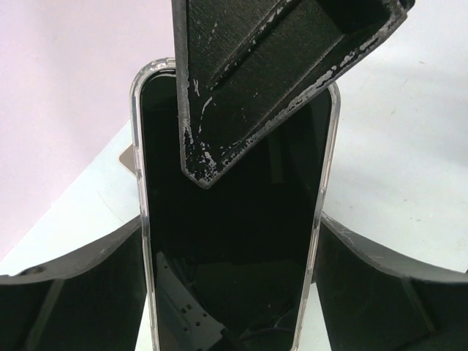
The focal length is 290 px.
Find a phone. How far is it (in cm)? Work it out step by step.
Pixel: (229, 248)
Opposite edges: (141, 201), (318, 229)
Apparent size = sqrt((318 - 141)**2 + (229 - 201)**2) = 179 px
True size ~ 7.8 cm
Depth = focal length * true size / apparent size = 290 * 7.8 / 179 = 12.6 cm
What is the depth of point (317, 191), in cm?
11.9
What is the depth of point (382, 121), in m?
0.42
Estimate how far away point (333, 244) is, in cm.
11.2
